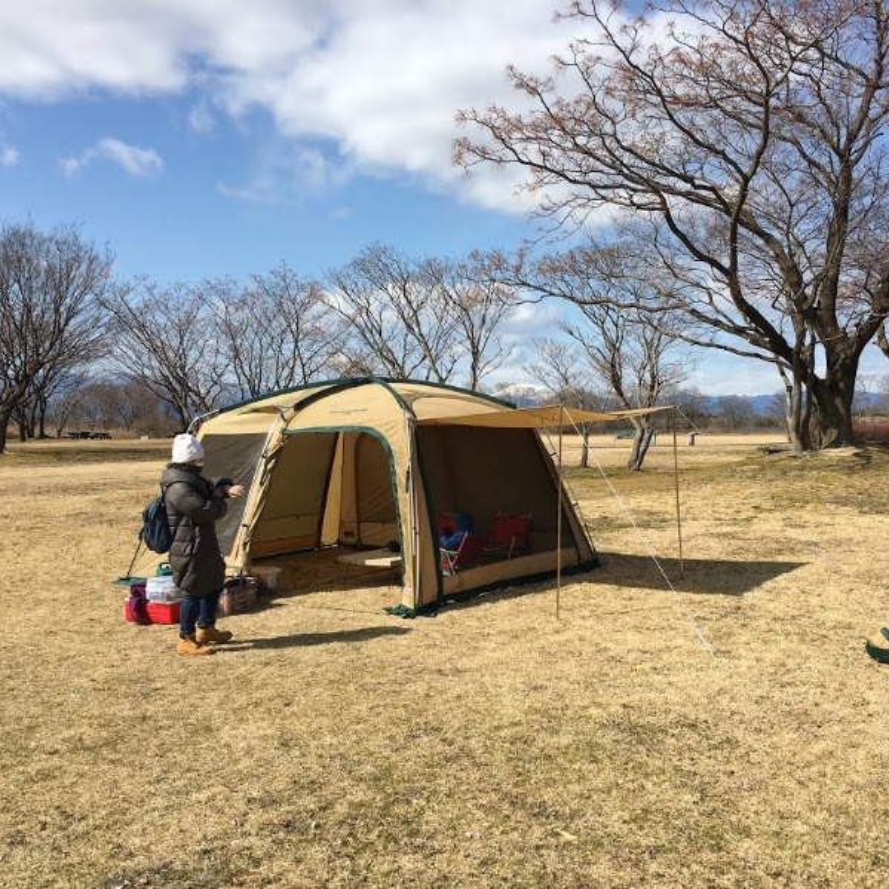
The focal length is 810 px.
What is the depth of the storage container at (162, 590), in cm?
686.3
